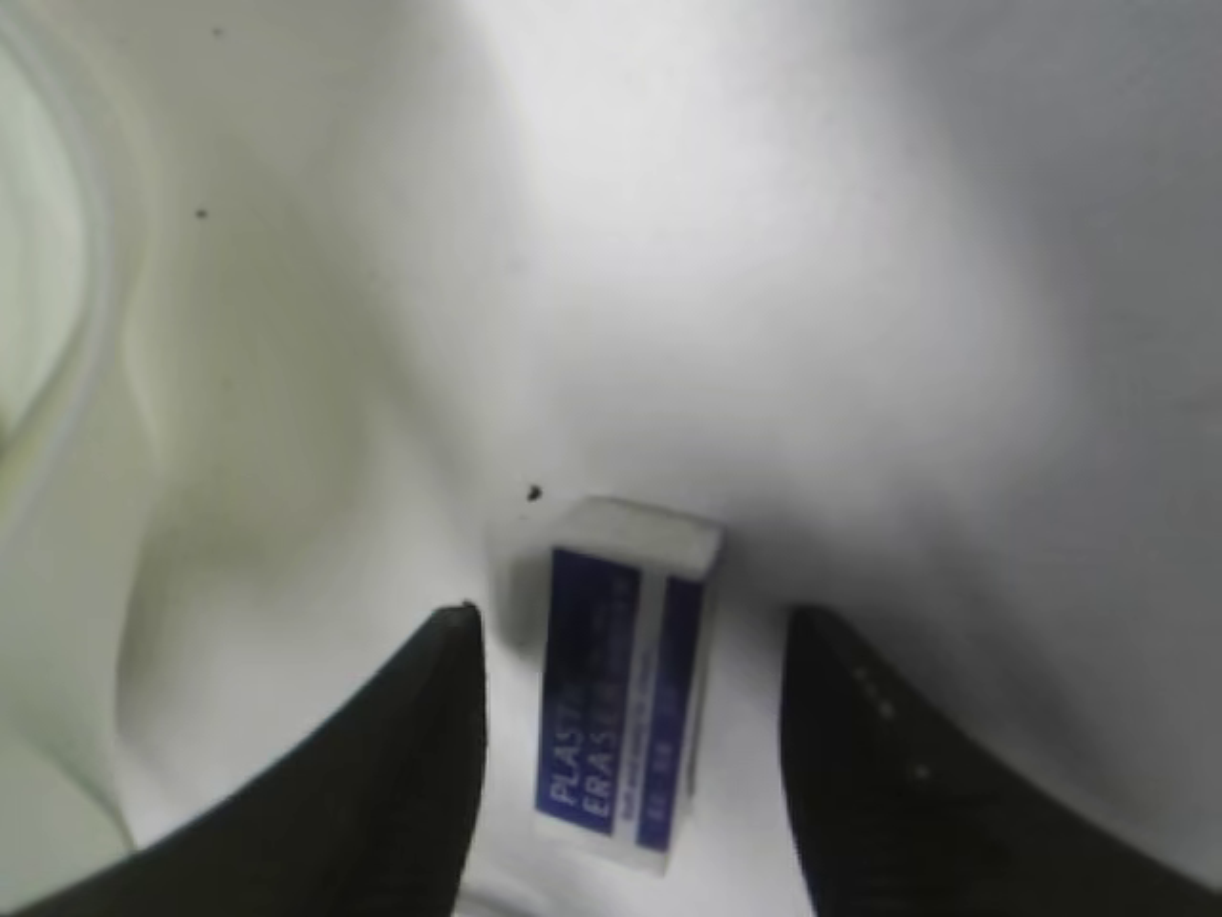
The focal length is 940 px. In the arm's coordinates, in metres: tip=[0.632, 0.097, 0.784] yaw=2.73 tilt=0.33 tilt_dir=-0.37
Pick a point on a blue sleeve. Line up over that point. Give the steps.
Blue sleeve: at (627, 707)
Spot straight below the gripper: (633, 662)
Offset right in the picture ≈ -0.001 m
Offset up in the picture ≈ -0.008 m
Picture right, in the arm's axes = (cos(yaw), sin(yaw)) = (cos(2.73), sin(2.73)) = (-0.916, 0.400)
Picture up, in the arm's axes = (-sin(yaw), cos(yaw)) = (-0.400, -0.916)
Move = offset right × picture right + offset up × picture up = -0.001 × (-0.916, 0.400) + (-0.008) × (-0.400, -0.916) = (0.004, 0.007) m
Target = tip + move = (0.632, 0.097) + (0.004, 0.007) = (0.636, 0.104) m
Length of the move = √(0.004² + 0.007²) = 0.008 m
Already lined up (within 0.02 m)? 0.008 < 0.02, so yes
